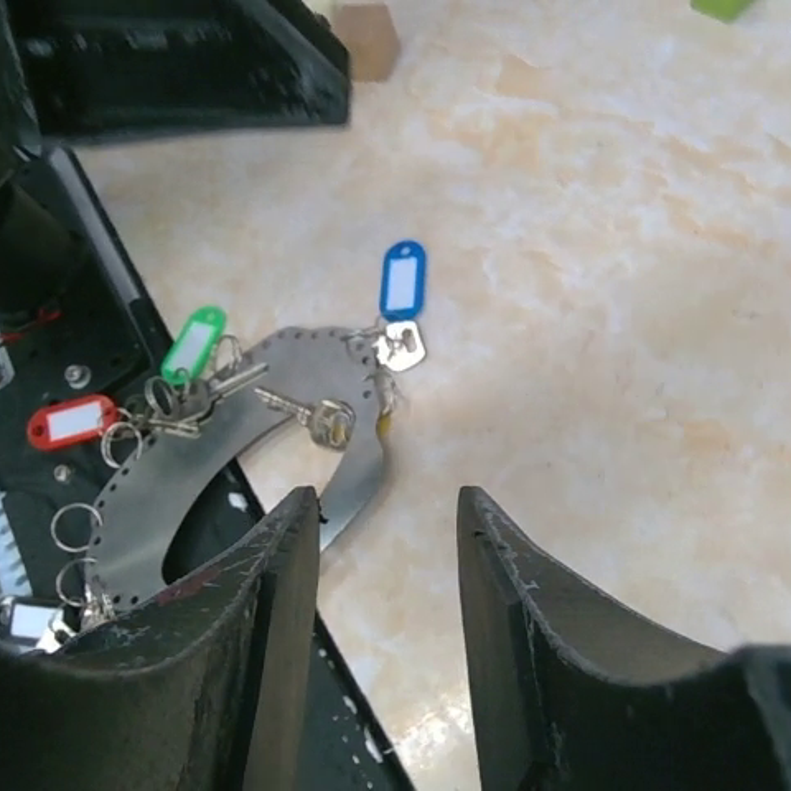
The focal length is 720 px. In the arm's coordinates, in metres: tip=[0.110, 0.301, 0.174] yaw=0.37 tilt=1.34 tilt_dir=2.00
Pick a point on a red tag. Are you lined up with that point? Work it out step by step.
Red tag: at (65, 424)
Going straight down, the gripper lands at: (494, 624)
Gap right in the image ≈ -0.217 m
Gap up in the image ≈ 0.107 m
Image right, in the arm's axes = (cos(yaw), sin(yaw)) = (cos(0.37), sin(0.37)) = (0.932, 0.362)
Image up, in the arm's axes = (-sin(yaw), cos(yaw)) = (-0.362, 0.932)
Move = gap right × image right + gap up × image up = -0.217 × (0.932, 0.362) + 0.107 × (-0.362, 0.932) = (-0.241, 0.021) m
New position = tip + move = (0.110, 0.301) + (-0.241, 0.021) = (-0.131, 0.322) m
Distance to move = √((-0.241)² + 0.021²) = 0.242 m
Lined up (within 0.02 m)? 0.242 ≥ 0.02, so no
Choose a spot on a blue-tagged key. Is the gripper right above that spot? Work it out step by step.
Blue-tagged key: at (404, 259)
Going straight down, the gripper lands at: (494, 624)
Gap right in the image ≈ -0.035 m
Gap up in the image ≈ 0.183 m
Image right, in the arm's axes = (cos(yaw), sin(yaw)) = (cos(0.37), sin(0.37)) = (0.932, 0.362)
Image up, in the arm's axes = (-sin(yaw), cos(yaw)) = (-0.362, 0.932)
Move = gap right × image right + gap up × image up = -0.035 × (0.932, 0.362) + 0.183 × (-0.362, 0.932) = (-0.099, 0.158) m
New position = tip + move = (0.110, 0.301) + (-0.099, 0.158) = (0.011, 0.459) m
Distance to move = √((-0.099)² + 0.158²) = 0.186 m
Lined up (within 0.02 m)? 0.186 ≥ 0.02, so no
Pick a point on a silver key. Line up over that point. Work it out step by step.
Silver key: at (327, 419)
Going straight down, the gripper lands at: (494, 624)
Gap right in the image ≈ -0.075 m
Gap up in the image ≈ 0.098 m
Image right, in the arm's axes = (cos(yaw), sin(yaw)) = (cos(0.37), sin(0.37)) = (0.932, 0.362)
Image up, in the arm's axes = (-sin(yaw), cos(yaw)) = (-0.362, 0.932)
Move = gap right × image right + gap up × image up = -0.075 × (0.932, 0.362) + 0.098 × (-0.362, 0.932) = (-0.105, 0.064) m
New position = tip + move = (0.110, 0.301) + (-0.105, 0.064) = (0.005, 0.365) m
Distance to move = √((-0.105)² + 0.064²) = 0.123 m
Lined up before the move (within 0.02 m)? 0.123 ≥ 0.02, so no
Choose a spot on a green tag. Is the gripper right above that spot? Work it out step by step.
Green tag: at (187, 361)
Going straight down, the gripper lands at: (494, 624)
Gap right in the image ≈ -0.155 m
Gap up in the image ≈ 0.140 m
Image right, in the arm's axes = (cos(yaw), sin(yaw)) = (cos(0.37), sin(0.37)) = (0.932, 0.362)
Image up, in the arm's axes = (-sin(yaw), cos(yaw)) = (-0.362, 0.932)
Move = gap right × image right + gap up × image up = -0.155 × (0.932, 0.362) + 0.140 × (-0.362, 0.932) = (-0.195, 0.074) m
New position = tip + move = (0.110, 0.301) + (-0.195, 0.074) = (-0.085, 0.375) m
Distance to move = √((-0.195)² + 0.074²) = 0.209 m
Lined up (within 0.02 m)? 0.209 ≥ 0.02, so no
